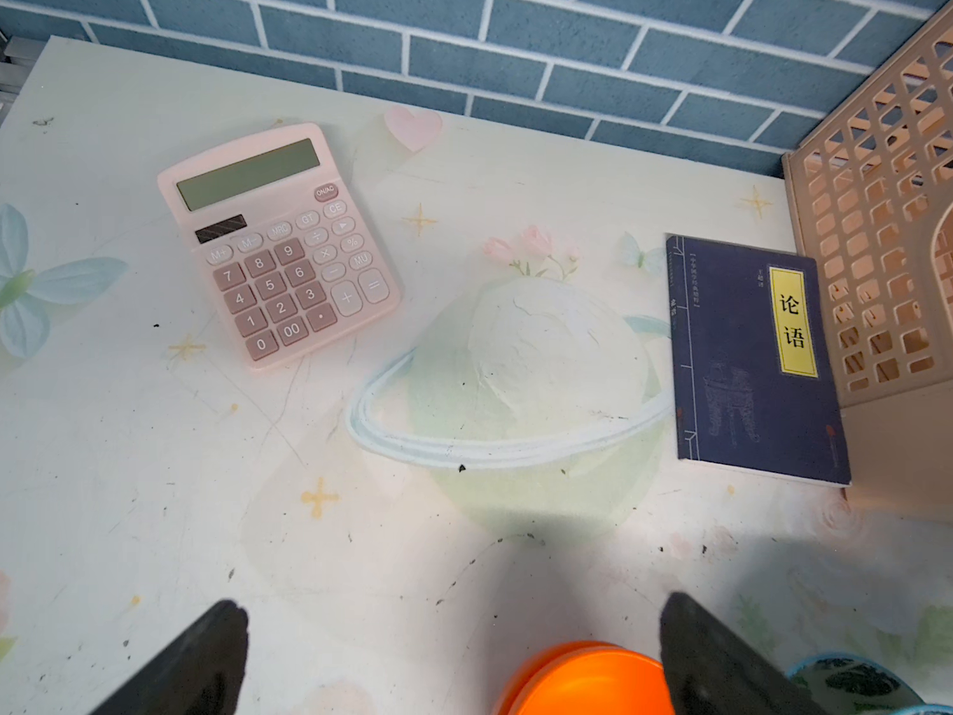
Still short of the navy book at x=759, y=419 after the jaws advance 20 in straight ahead?
No.
Still short of the leaf-print bowl at x=848, y=684 after the jaws advance 2 in straight ahead?
Yes.
Still short of the pink calculator at x=288, y=260 after the jaws advance 17 in straight ahead?
No.
What's the lateral misalignment of the pink calculator at x=288, y=260 relative to the jaws?
4.5 in to the left.
Operator check: the leaf-print bowl at x=848, y=684 left or right of TCP?
Right.
